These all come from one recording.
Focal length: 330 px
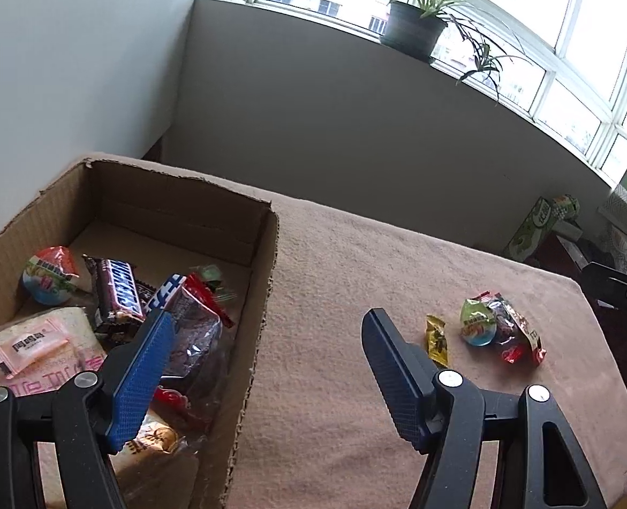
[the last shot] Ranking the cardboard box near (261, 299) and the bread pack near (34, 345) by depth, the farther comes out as the cardboard box.
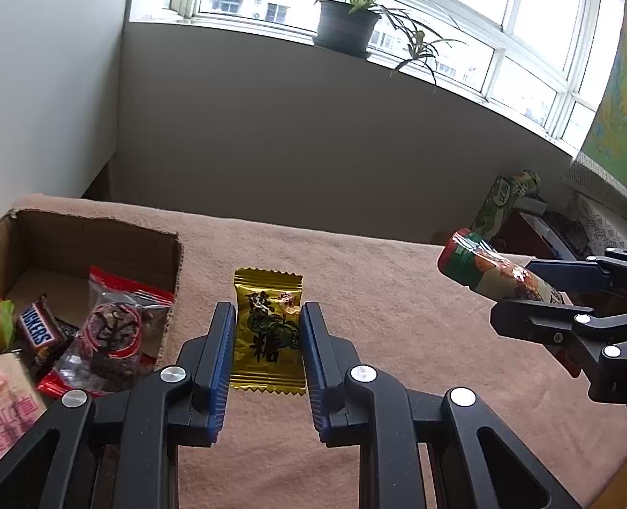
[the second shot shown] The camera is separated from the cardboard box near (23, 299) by 18.9 centimetres.
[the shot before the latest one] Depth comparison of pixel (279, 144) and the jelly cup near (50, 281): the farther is pixel (279, 144).
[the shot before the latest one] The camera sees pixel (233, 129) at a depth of 71.4 centimetres.
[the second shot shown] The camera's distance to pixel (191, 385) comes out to 7.4 centimetres.
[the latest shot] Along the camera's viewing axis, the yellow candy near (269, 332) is 11.0 centimetres out.
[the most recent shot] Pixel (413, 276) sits 37.9 centimetres from the camera.
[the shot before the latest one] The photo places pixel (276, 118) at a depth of 70.4 centimetres.
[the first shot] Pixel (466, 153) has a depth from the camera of 78.0 centimetres.
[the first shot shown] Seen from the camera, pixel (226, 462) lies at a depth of 10.8 centimetres.
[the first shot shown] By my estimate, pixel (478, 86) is 73.3 centimetres from the camera.
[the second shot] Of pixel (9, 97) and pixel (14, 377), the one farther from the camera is pixel (9, 97).
